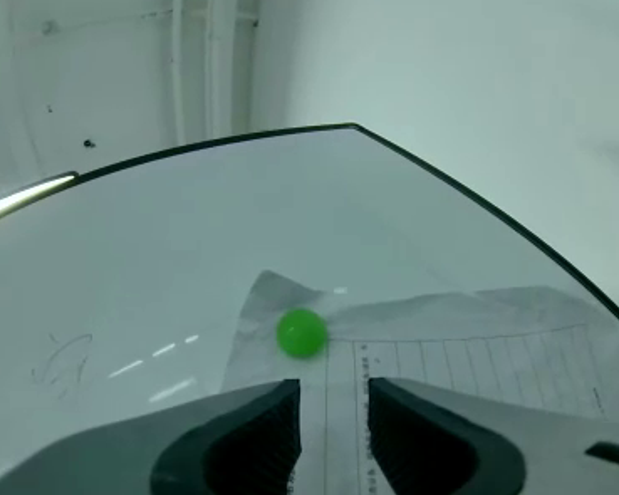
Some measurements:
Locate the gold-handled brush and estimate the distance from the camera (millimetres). Not in view
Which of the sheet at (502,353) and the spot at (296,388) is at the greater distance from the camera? sheet at (502,353)
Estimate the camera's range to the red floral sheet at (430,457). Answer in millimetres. Not in this picture
